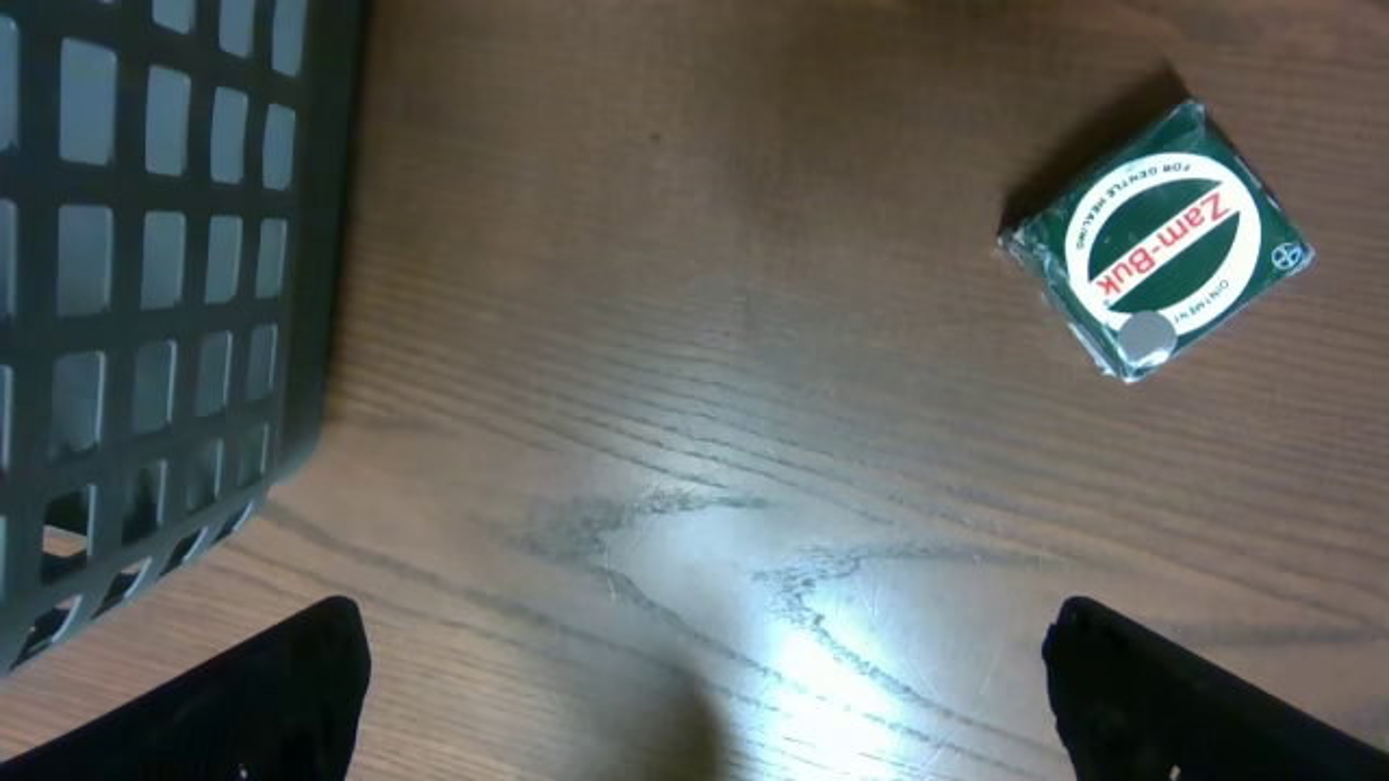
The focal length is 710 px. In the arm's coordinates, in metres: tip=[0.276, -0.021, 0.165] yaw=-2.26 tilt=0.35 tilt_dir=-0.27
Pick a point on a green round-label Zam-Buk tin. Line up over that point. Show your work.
Green round-label Zam-Buk tin: pixel (1164, 239)
Where the gripper would land: (765, 416)
Gap right in the picture ≈ 0.122 m
Gap up in the picture ≈ 0.066 m
Picture right, in the arm's axes = (cos(yaw), sin(yaw)) = (cos(-2.26), sin(-2.26)) = (-0.636, -0.772)
Picture up, in the arm's axes = (-sin(yaw), cos(yaw)) = (0.772, -0.636)
Move = gap right · picture right + gap up · picture up = 0.122 · (-0.636, -0.772) + 0.066 · (0.772, -0.636) = (-0.027, -0.136) m
New position = tip + move = (0.276, -0.021) + (-0.027, -0.136) = (0.249, -0.157) m
Length of the move = √((-0.027)² + (-0.136)²) = 0.139 m
Already lined up (within 0.02 m)? 0.139 ≥ 0.02, so no
